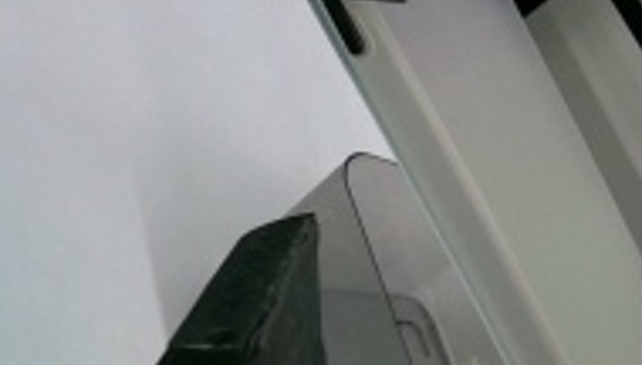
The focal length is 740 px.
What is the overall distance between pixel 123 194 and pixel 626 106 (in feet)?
4.548

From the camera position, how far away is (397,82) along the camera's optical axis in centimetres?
11.5

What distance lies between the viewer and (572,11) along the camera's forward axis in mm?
1634

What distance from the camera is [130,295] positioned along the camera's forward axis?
0.310m

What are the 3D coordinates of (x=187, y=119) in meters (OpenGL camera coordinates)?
(-0.067, 0.032, -0.399)

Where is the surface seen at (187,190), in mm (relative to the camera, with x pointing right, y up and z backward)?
(-63, -5, -368)

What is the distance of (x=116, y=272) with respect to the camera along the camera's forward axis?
0.312m

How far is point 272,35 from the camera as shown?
50.9 cm

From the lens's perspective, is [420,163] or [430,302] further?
[430,302]

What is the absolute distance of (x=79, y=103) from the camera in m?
0.356

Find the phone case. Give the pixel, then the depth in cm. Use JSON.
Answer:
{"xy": [508, 177], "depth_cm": 12.6}

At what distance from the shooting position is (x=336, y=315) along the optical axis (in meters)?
0.268

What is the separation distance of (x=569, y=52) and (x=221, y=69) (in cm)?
135.2

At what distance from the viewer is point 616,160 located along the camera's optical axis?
1.497 m

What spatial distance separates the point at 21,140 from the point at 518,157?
245mm

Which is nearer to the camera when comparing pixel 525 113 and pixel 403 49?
pixel 403 49

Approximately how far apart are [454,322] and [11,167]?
0.265 m

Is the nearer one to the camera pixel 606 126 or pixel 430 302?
pixel 430 302
